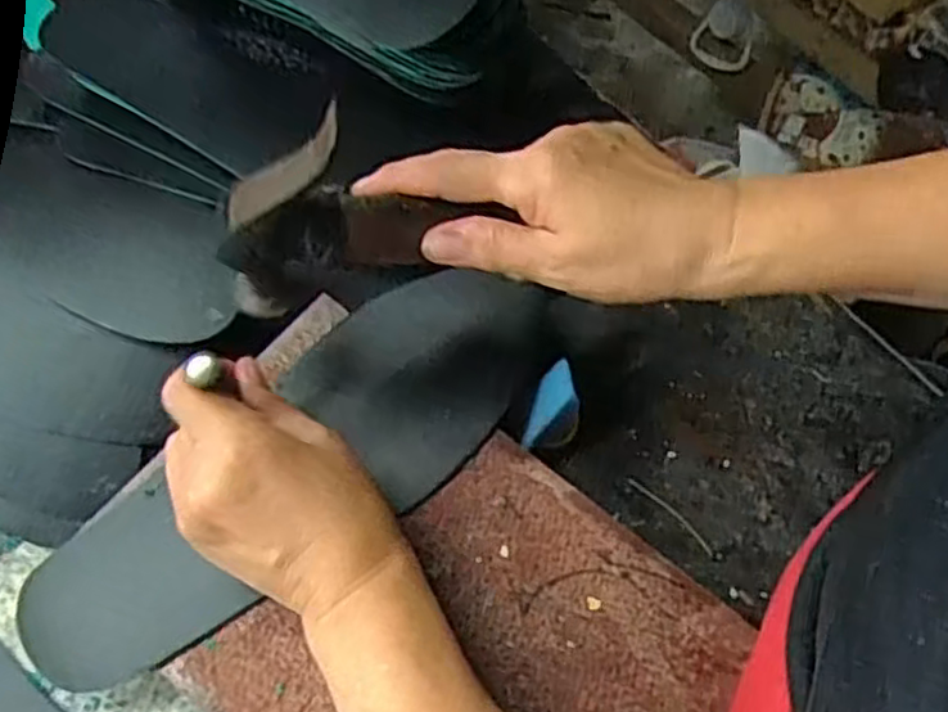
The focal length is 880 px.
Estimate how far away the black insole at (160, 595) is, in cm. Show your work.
Edge pixels: (43, 672), (539, 289)
Actual size ≈ 30.6 cm
Size in the image = sqrt((539 - 43)^2 + (672 - 289)^2) = 627 px
Distance from the camera = focal length * actual size / size in the image = 880 * 30.6 / 627 = 42.9 cm
